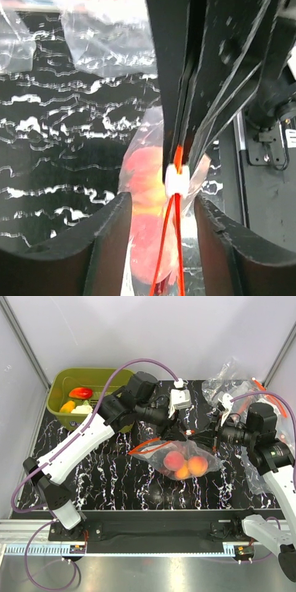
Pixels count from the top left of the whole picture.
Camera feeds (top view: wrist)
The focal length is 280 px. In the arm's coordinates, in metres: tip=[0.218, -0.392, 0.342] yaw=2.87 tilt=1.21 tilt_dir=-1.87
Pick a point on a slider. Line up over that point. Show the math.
Slider: at (178, 180)
Spot straight below the gripper: (163, 202)
Gap right in the picture: about 0.005 m
Gap up in the picture: about 0.007 m
Picture right, in the arm's axes = (cos(yaw), sin(yaw)) = (cos(2.87), sin(2.87)) = (-0.963, 0.268)
Picture up, in the arm's axes = (-sin(yaw), cos(yaw)) = (-0.268, -0.963)
Move = gap right * picture right + gap up * picture up = 0.005 * (-0.963, 0.268) + 0.007 * (-0.268, -0.963) = (-0.007, -0.005) m
Target = tip + move = (0.218, -0.392) + (-0.007, -0.005) = (0.211, -0.397) m
Length of the move = sqrt((-0.007)^2 + (-0.005)^2) = 0.009 m
Lined up already (within 0.02 m)? 0.009 < 0.02, so yes
